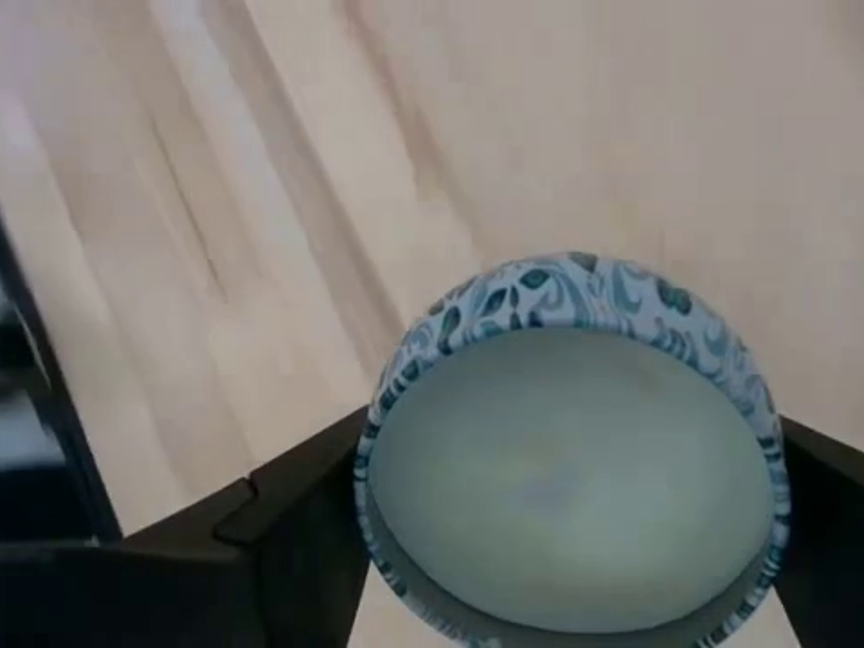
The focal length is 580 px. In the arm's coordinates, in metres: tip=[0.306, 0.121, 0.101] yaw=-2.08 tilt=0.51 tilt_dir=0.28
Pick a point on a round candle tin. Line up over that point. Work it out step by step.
Round candle tin: pixel (571, 477)
Where the gripper would land: (635, 380)
Error right in the image: about 0.007 m, ignoring height (the point only appears left of the landing spot because of the viewpoint)
Error up in the image: about -0.005 m
Image right, in the arm's axes = (cos(yaw), sin(yaw)) = (cos(-2.08), sin(-2.08)) = (-0.487, -0.873)
Image up, in the arm's axes = (-sin(yaw), cos(yaw)) = (0.873, -0.487)
Move = error right * image right + error up * image up = 0.007 * (-0.487, -0.873) + (-0.005) * (0.873, -0.487) = (-0.008, -0.004) m
Goal = tip + move = (0.306, 0.121) + (-0.008, -0.004) = (0.298, 0.117) m
Length of the move = sqrt((-0.008)^2 + (-0.004)^2) = 0.009 m
Already lined up (within 0.02 m)? 0.009 < 0.02, so yes
